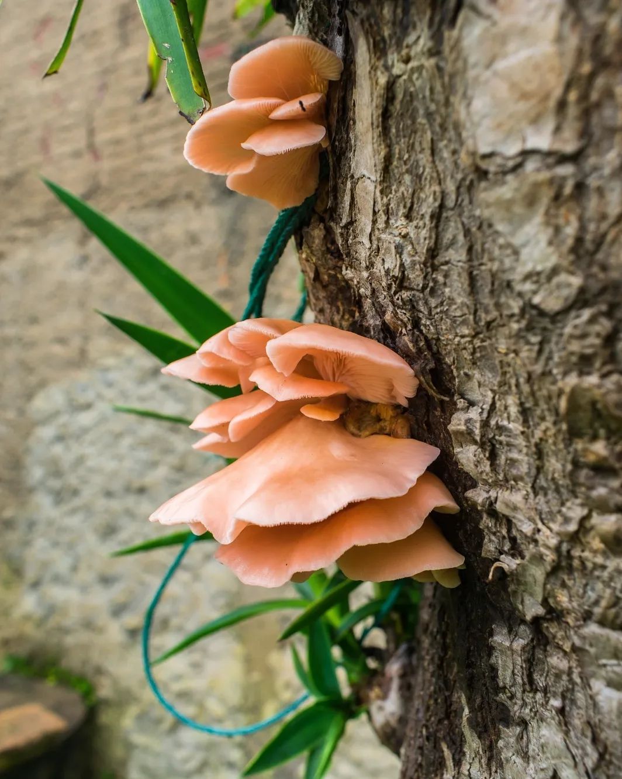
Quick one: is the pink oyster mushroom near (310, 461) under 100 mm wide?
No
Find the distance between the mushroom cap near (300, 480) and the camera. Answer in millimetres.
About 262 mm
Tell me the distance between the mushroom cap near (300, 480) and the pink oyster mushroom near (310, 461). Answer in millimetres.
About 12 mm
What size is the mushroom cap near (300, 480) along its longest edge? Answer in millimetres.
About 116 mm
